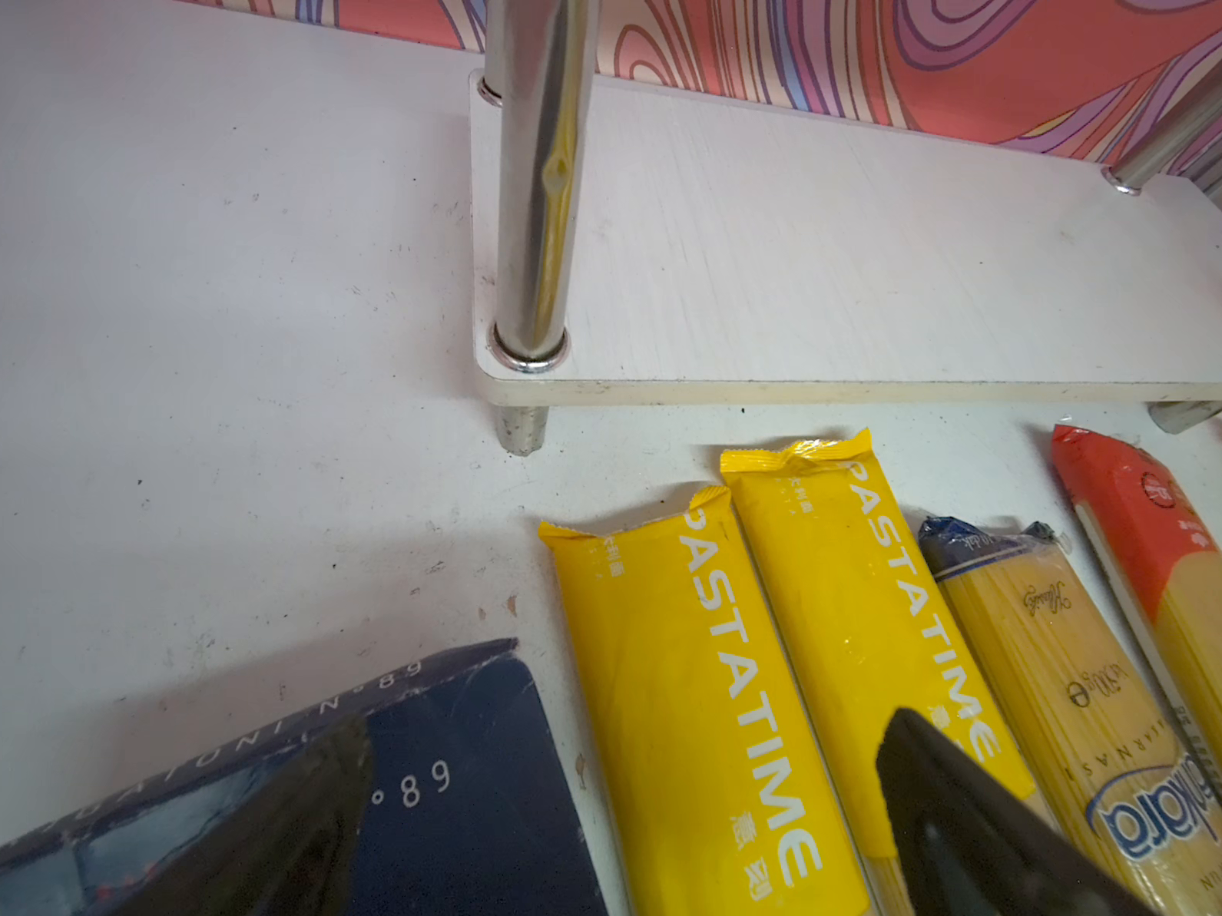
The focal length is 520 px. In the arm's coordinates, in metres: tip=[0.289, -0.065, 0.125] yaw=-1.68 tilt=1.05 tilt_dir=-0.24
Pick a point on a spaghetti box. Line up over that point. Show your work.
Spaghetti box: at (471, 842)
Where the gripper would land: (572, 769)
Offset right in the picture ≈ -0.025 m
Offset up in the picture ≈ -0.015 m
Picture right, in the arm's axes = (cos(yaw), sin(yaw)) = (cos(-1.68), sin(-1.68)) = (-0.109, -0.994)
Picture up, in the arm's axes = (-sin(yaw), cos(yaw)) = (0.994, -0.109)
Move = offset right × picture right + offset up × picture up = -0.025 × (-0.109, -0.994) + (-0.015) × (0.994, -0.109) = (-0.012, 0.026) m
Target = tip + move = (0.289, -0.065) + (-0.012, 0.026) = (0.277, -0.039) m
Length of the move = √((-0.012)² + 0.026²) = 0.029 m
Lined up before the move (within 0.02 m)? 0.029 ≥ 0.02, so no
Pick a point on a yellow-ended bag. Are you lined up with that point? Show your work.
Yellow-ended bag: at (732, 830)
Where the gripper would land: (572, 769)
Offset right in the picture ≈ 0.059 m
Offset up in the picture ≈ -0.014 m
Picture right, in the arm's axes = (cos(yaw), sin(yaw)) = (cos(-1.68), sin(-1.68)) = (-0.109, -0.994)
Picture up, in the arm's axes = (-sin(yaw), cos(yaw)) = (0.994, -0.109)
Move = offset right × picture right + offset up × picture up = 0.059 × (-0.109, -0.994) + (-0.014) × (0.994, -0.109) = (-0.020, -0.057) m
Target = tip + move = (0.289, -0.065) + (-0.020, -0.057) = (0.269, -0.122) m
Length of the move = √((-0.020)² + (-0.057)²) = 0.060 m
Lined up (within 0.02 m)? 0.060 ≥ 0.02, so no
